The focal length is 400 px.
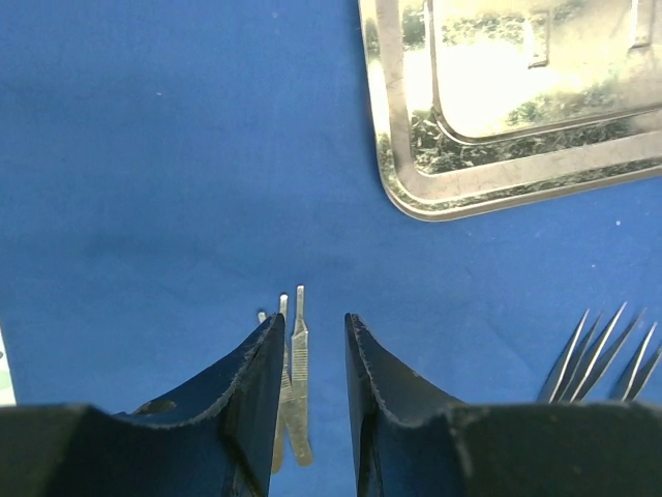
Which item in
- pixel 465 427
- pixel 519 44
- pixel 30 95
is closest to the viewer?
pixel 465 427

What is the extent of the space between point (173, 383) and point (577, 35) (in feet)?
0.95

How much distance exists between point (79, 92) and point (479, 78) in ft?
0.62

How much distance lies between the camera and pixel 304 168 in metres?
0.20

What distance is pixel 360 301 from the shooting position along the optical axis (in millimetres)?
234

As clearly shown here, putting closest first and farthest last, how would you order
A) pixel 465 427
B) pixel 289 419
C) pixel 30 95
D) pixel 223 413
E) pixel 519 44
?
pixel 465 427 < pixel 223 413 < pixel 30 95 < pixel 519 44 < pixel 289 419

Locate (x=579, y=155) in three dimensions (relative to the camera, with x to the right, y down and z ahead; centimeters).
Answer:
(13.6, -5.4, 22.4)

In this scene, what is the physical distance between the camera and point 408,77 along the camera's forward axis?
197 millimetres

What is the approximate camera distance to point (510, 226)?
232 mm

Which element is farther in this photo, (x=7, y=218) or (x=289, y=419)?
(x=289, y=419)

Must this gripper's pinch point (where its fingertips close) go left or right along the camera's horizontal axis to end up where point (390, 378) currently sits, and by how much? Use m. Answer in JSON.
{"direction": "right", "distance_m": 0.020}

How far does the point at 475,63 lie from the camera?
200 millimetres

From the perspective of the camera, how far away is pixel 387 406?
7.0 cm

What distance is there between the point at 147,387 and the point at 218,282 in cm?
8.0

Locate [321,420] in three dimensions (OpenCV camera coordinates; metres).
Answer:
(-0.011, 0.110, 0.263)

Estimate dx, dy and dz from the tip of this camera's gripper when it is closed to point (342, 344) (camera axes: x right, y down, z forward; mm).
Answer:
(11, 31, 95)

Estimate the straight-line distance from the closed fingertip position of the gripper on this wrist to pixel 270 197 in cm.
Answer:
8.1

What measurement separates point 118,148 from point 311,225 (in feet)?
0.32

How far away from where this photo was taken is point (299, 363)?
244 millimetres

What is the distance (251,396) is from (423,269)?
0.17m

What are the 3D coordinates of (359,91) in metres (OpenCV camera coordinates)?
(0.010, -0.078, 0.195)

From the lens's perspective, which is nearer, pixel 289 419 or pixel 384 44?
pixel 384 44

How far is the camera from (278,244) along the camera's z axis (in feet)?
0.70

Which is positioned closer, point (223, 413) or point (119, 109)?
point (223, 413)

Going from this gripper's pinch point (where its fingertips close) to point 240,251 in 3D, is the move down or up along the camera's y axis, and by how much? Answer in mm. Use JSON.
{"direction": "up", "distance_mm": 25}

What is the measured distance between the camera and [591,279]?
0.828 feet

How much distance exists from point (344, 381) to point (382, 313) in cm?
5.3
